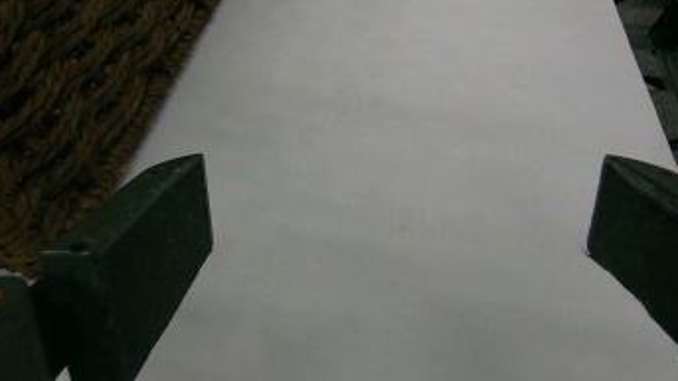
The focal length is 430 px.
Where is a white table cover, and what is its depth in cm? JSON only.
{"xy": [408, 105], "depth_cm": 18.5}
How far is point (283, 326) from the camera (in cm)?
12.7
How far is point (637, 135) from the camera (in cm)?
18.1
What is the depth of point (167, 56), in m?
0.174
